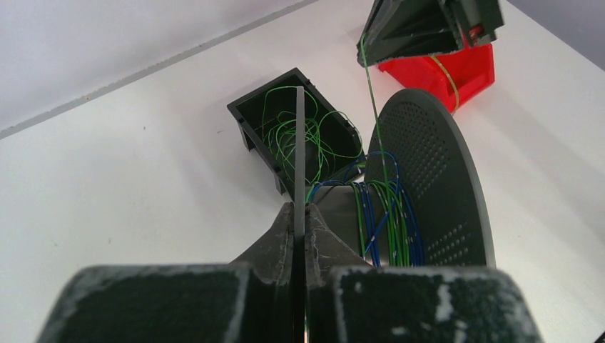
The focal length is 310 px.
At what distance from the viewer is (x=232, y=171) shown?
0.47 meters

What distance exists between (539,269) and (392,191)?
0.38 metres

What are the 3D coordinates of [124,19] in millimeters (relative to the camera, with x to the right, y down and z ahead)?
(-285, -242, 481)

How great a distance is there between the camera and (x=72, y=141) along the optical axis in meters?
0.49

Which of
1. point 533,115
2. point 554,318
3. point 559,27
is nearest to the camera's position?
point 554,318

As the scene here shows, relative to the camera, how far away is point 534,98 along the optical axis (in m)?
0.54

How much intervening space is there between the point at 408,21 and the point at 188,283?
22.9 centimetres

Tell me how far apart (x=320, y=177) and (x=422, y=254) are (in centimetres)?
30.2

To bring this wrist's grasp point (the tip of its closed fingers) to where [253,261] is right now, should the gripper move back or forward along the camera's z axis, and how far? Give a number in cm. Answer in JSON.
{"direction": "back", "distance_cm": 7.1}

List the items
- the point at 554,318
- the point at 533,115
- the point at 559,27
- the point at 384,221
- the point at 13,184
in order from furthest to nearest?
1. the point at 559,27
2. the point at 533,115
3. the point at 13,184
4. the point at 554,318
5. the point at 384,221

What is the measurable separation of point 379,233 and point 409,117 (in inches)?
2.64

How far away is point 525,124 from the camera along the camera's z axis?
0.51 metres

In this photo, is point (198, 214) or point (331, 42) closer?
point (198, 214)

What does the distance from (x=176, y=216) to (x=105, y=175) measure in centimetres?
13.5

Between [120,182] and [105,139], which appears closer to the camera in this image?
[120,182]

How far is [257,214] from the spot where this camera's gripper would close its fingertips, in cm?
30.3

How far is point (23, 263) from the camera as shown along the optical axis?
40.9cm

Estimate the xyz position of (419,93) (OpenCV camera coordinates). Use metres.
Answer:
(0.061, -0.042, 0.161)

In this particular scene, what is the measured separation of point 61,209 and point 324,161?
39.0cm

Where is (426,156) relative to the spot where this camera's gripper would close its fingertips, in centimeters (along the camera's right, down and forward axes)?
(6.2, -2.5, 0.1)

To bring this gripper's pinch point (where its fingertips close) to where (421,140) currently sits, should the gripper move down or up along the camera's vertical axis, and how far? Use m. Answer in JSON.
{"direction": "up", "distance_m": 0.034}

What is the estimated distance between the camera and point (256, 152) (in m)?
0.48

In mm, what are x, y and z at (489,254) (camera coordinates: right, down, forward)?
(64, 28, 104)

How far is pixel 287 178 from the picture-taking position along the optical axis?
0.39 meters

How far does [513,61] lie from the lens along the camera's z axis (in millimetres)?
571

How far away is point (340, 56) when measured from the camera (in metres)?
0.57

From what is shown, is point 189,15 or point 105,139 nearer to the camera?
point 105,139
